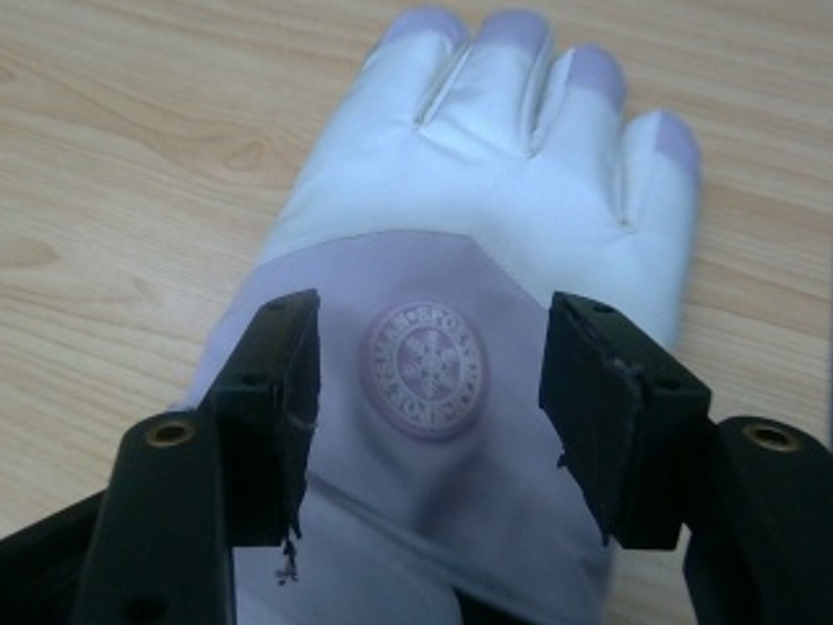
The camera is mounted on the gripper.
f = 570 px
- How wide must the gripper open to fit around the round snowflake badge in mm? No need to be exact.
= 22
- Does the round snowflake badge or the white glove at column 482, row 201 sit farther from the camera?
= white glove
